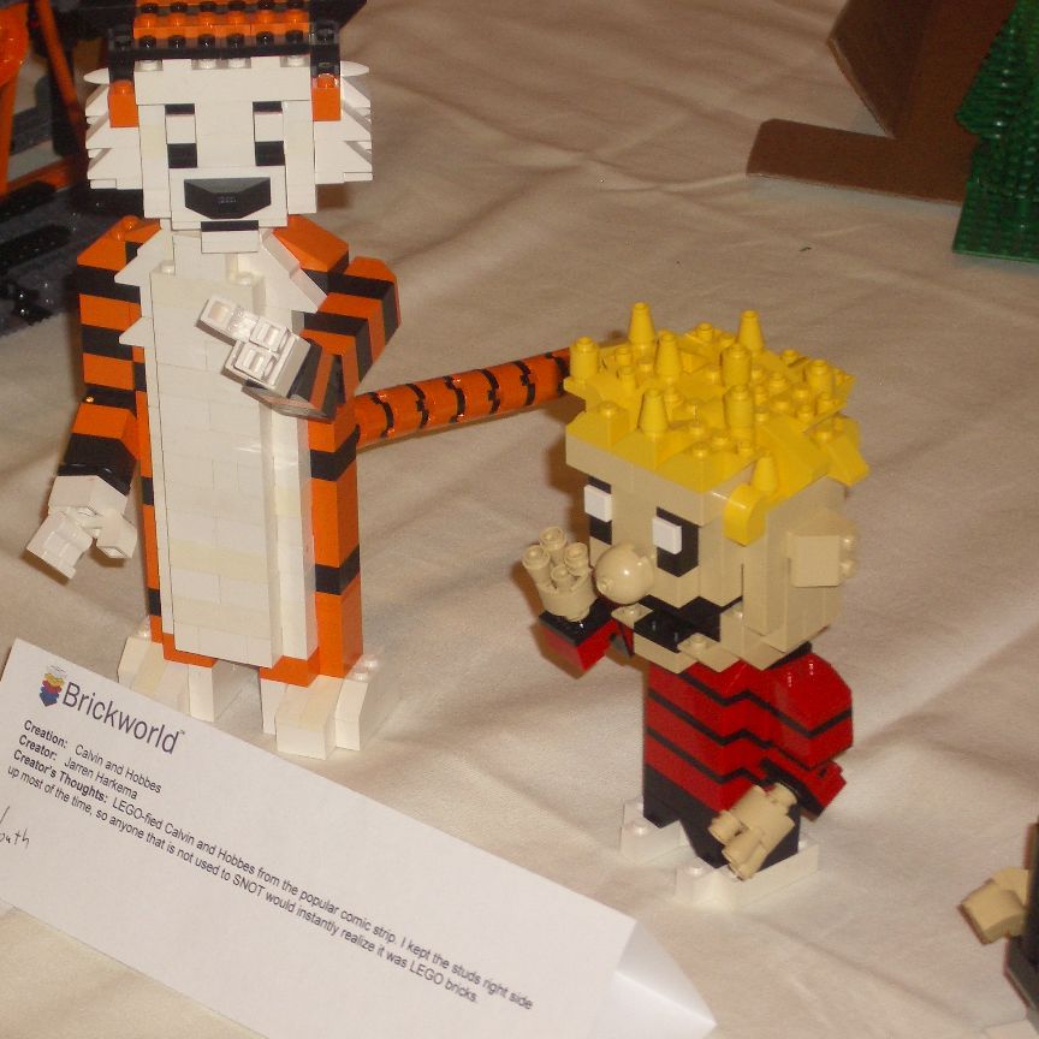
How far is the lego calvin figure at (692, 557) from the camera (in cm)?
97.6
